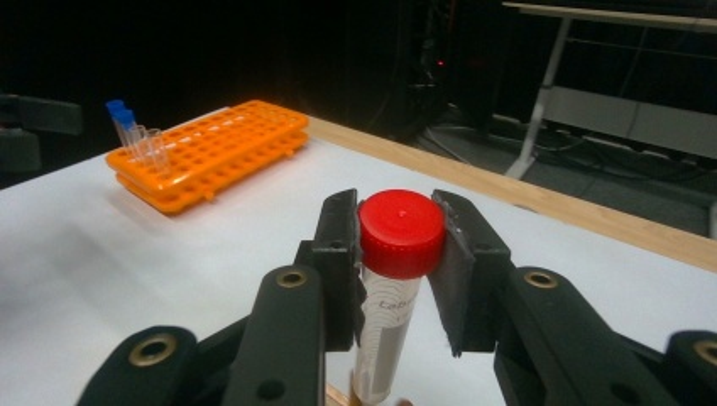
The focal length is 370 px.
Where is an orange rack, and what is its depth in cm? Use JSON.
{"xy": [208, 153], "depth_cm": 45.2}
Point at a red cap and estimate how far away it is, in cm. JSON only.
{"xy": [401, 230], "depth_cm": 7.6}
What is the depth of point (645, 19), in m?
0.97
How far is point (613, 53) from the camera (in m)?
1.55
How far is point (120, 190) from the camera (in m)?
0.47
